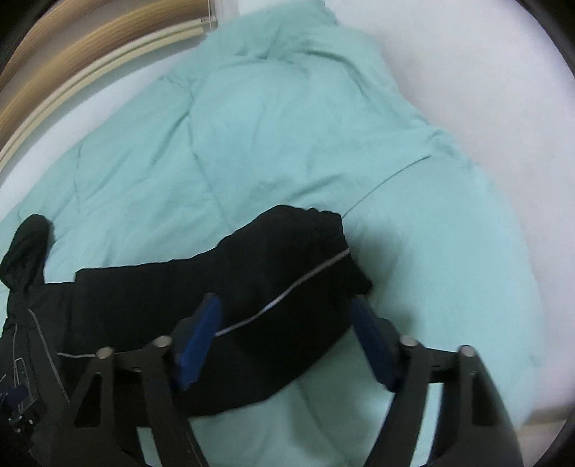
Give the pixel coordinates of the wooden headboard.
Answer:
(72, 57)

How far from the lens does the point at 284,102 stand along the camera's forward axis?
0.790 ft

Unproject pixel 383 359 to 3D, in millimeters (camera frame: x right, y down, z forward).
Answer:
(39, 48, 72)

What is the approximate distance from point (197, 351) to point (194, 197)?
0.817ft

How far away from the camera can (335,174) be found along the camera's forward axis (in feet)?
0.663

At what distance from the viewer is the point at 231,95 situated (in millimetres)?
276

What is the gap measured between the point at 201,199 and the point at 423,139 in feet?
0.943

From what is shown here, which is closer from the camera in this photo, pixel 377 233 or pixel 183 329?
pixel 183 329

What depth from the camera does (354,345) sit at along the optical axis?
6.91 inches

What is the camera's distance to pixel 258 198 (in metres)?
0.238

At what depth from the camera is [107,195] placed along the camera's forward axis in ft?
1.045

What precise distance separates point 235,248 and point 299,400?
170 mm

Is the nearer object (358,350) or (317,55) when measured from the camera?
(358,350)

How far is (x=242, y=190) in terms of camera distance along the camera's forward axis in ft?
0.832

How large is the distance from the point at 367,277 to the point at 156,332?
9.37 inches

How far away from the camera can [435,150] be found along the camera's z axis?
0.183 m

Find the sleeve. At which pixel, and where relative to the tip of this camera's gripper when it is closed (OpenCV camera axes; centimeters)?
[280,273], offset (-0.5, -0.7, 5.7)

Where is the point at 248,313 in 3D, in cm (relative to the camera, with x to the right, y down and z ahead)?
(-3.3, 6.9, 19.3)

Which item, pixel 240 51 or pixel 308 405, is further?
pixel 240 51
